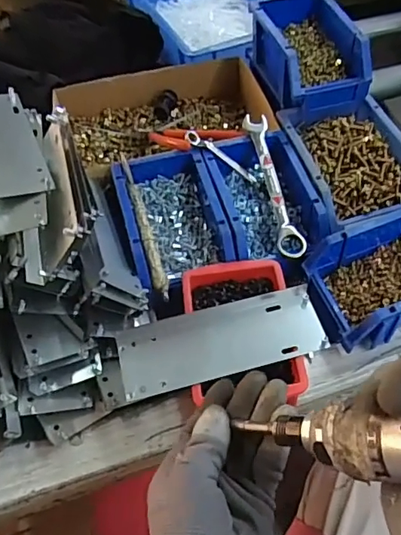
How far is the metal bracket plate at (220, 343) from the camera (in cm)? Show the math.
Opposite edges: (119, 367), (316, 313)
True span parallel to the image plane ≈ 18.3 cm
Span in pixels = sqrt((316 - 119)^2 + (367 - 313)^2) = 204 px
Focal length ≈ 500 px
Depth = focal length * true span / span in pixels = 500 * 18.3 / 204 = 44.9 cm
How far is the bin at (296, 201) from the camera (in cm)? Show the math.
Opposite edges: (245, 137), (302, 281)
True span parallel to the image plane ≈ 17.1 cm
Span in pixels = sqrt((302 - 245)^2 + (281 - 137)^2) = 155 px
Depth = focal length * true span / span in pixels = 500 * 17.1 / 155 = 55.2 cm
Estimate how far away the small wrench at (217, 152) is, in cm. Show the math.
Opposite edges: (185, 133), (256, 178)
True span parallel to the image plane ≈ 9.7 cm
Span in pixels = sqrt((256 - 185)^2 + (178 - 133)^2) = 84 px
Depth = focal length * true span / span in pixels = 500 * 9.7 / 84 = 57.7 cm
